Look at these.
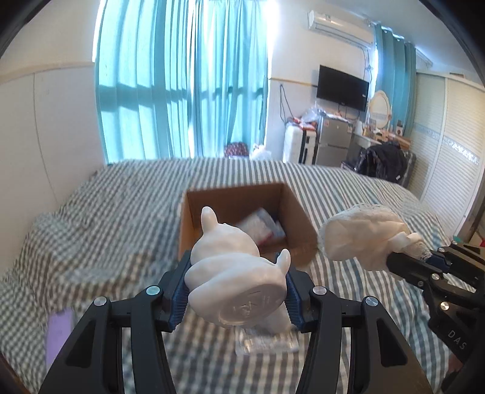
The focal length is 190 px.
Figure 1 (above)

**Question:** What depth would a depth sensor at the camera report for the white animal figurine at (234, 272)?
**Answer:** I'd estimate 3.0 inches.

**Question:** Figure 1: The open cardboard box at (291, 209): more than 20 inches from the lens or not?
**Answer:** No

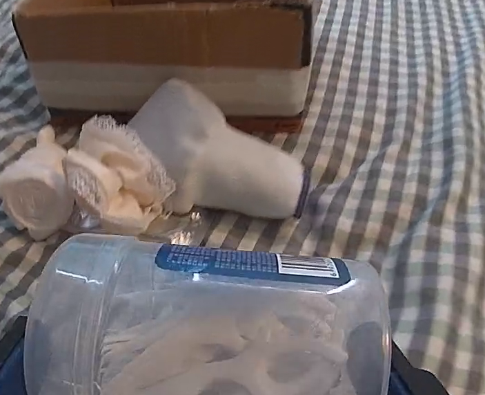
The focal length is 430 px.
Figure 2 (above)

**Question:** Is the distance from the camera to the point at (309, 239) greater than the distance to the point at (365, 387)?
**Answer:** Yes

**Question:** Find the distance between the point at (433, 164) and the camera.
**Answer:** It's 11.5 inches away.

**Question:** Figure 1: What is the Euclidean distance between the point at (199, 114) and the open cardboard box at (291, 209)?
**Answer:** About 83.5 inches apart.

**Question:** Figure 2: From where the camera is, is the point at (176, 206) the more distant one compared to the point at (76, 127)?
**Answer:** No

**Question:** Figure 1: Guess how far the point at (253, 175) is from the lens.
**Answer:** 23.5 inches.

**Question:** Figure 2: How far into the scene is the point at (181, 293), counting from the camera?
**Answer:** About 3.8 inches.

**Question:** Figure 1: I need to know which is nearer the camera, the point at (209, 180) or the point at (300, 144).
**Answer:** Should be the point at (209, 180).

